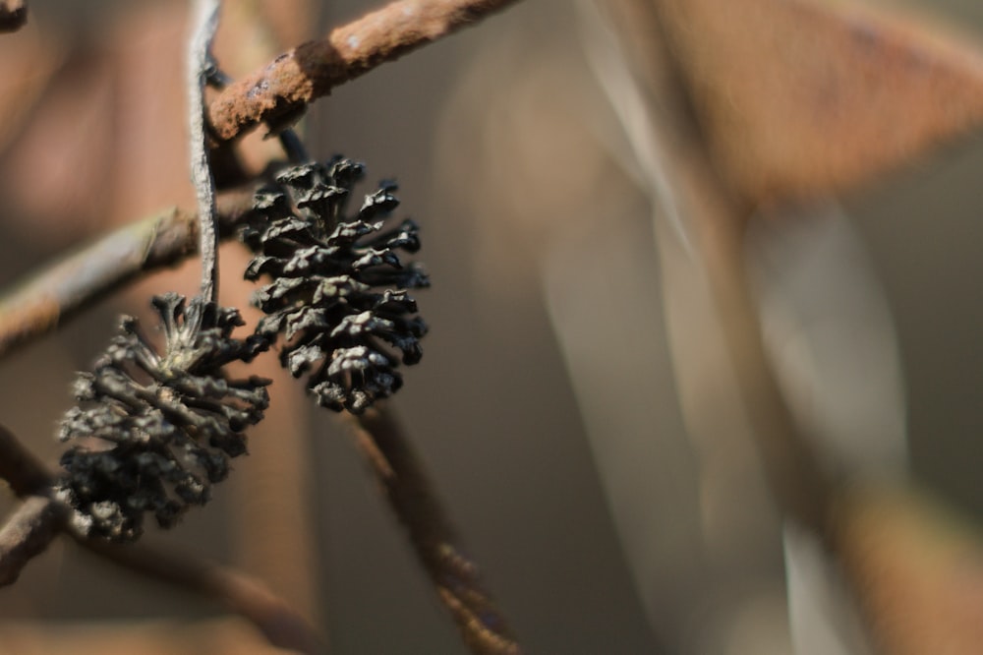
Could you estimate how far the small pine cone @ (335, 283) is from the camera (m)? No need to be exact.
~0.07 m.
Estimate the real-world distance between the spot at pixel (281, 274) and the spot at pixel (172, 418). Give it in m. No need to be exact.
~0.01 m.
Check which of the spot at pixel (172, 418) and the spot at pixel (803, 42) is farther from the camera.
The spot at pixel (803, 42).
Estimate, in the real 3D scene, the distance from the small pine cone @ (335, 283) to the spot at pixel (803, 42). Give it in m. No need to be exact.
~0.05 m.
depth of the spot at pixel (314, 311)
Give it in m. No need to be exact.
~0.07 m.
